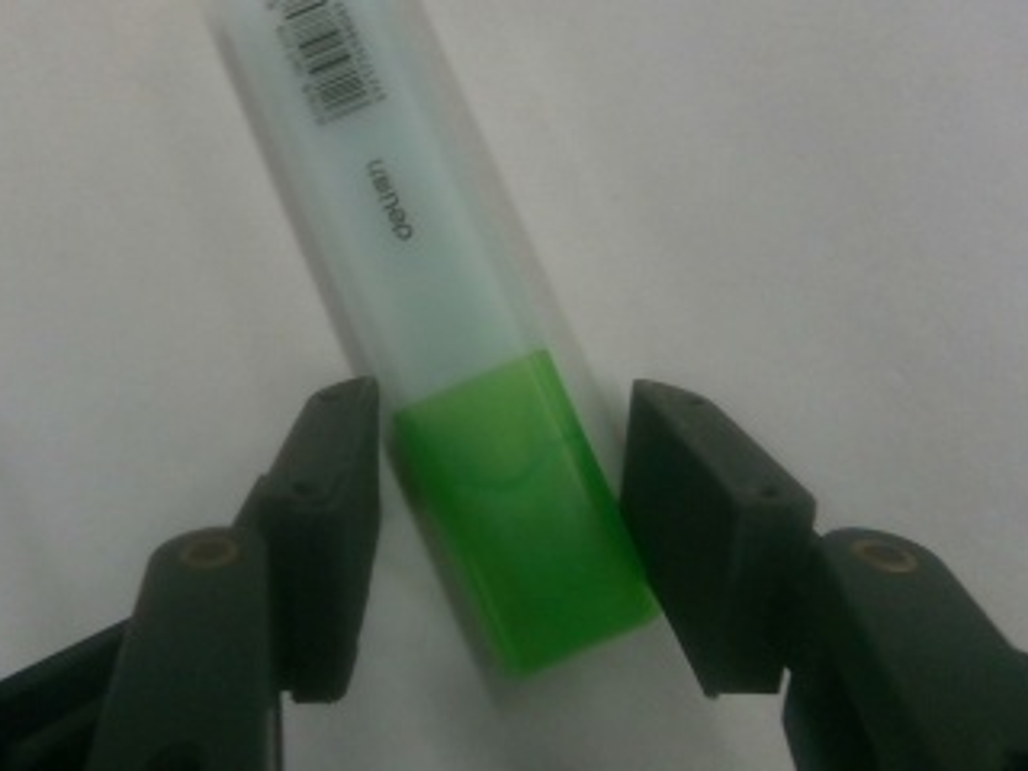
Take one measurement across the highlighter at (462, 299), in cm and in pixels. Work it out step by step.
Real span ~ 3.4 cm
Edges: (344, 350), (534, 270)
Span in the image = sqrt((534 - 344)**2 + (350 - 270)**2) = 206 px
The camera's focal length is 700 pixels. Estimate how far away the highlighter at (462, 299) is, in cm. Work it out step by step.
Depth = focal length * real span / span in the image = 700 * 3.4 / 206 = 11.6 cm
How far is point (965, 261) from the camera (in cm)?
11.4
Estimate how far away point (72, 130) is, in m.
0.117
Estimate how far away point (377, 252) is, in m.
0.108
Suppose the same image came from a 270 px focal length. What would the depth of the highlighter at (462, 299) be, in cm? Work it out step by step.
Depth = focal length * real span / span in the image = 270 * 3.4 / 206 = 4.5 cm
